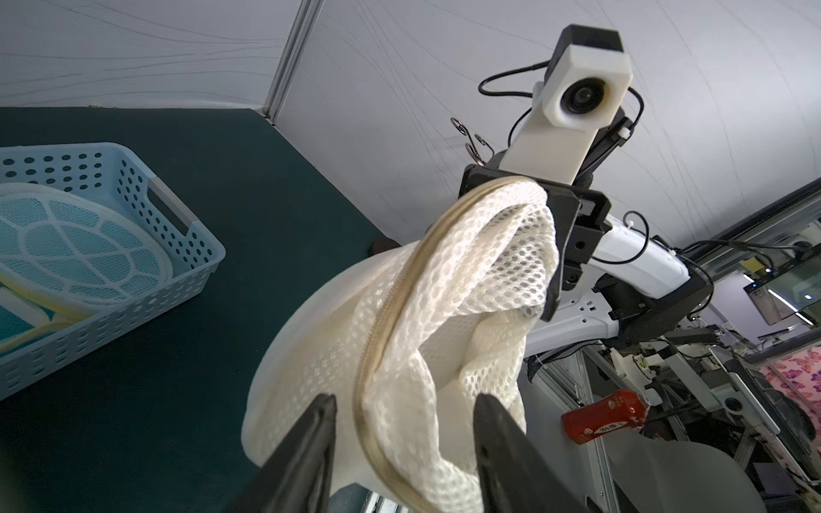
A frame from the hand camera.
In the wrist camera, up or down from the end effector centerline, how far is the bag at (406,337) in cm?
Answer: 1.8 cm up
Forward distance along the tool axis, fingertips to the tan zipper tape at (420,252) in cm?
Answer: Around 3.1 cm
how far is the tan zipper tape at (420,252) off the gripper centerline, left or right in cm?
Answer: 0.5 cm right
How far is it, along the gripper's heading, from the fingertips to the bag in cm?
Answer: Around 1.2 cm
